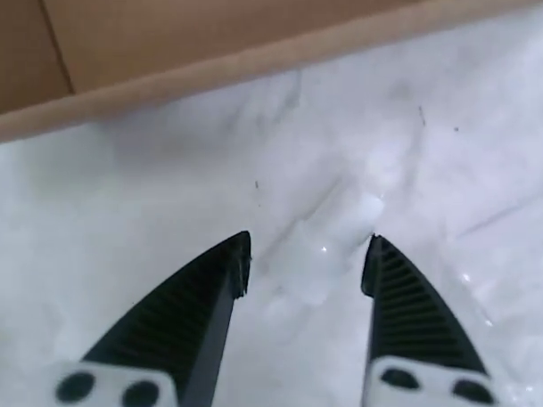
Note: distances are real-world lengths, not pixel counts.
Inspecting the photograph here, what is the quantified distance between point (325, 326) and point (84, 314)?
4.19 inches

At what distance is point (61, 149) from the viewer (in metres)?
0.159

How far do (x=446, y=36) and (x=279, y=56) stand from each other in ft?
0.208

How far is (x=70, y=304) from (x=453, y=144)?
0.549 feet

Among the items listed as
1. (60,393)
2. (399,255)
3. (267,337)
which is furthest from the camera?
(267,337)

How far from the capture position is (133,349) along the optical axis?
0.285 feet

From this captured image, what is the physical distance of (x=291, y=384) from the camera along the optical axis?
0.163m

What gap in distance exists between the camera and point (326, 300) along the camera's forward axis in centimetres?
15.0

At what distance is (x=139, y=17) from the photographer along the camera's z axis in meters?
0.139

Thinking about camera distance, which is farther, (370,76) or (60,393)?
(370,76)

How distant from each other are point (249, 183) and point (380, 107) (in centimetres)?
5.2

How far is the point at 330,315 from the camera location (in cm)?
15.1

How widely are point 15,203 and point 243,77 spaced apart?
13.4cm

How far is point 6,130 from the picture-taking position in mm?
107

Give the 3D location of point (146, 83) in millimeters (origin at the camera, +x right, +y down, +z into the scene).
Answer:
(-29, -28, 95)

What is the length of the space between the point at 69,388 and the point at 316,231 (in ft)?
0.296

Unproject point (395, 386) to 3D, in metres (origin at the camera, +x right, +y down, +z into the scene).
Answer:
(0.023, 0.034, 0.075)

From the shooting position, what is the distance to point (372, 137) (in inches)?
5.16

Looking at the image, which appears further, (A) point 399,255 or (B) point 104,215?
(B) point 104,215

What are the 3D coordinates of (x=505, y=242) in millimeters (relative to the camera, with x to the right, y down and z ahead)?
(76, 13, 130)

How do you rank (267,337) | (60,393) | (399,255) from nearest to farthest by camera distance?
1. (60,393)
2. (399,255)
3. (267,337)

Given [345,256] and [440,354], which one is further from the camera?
[345,256]

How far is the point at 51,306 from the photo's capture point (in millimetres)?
183
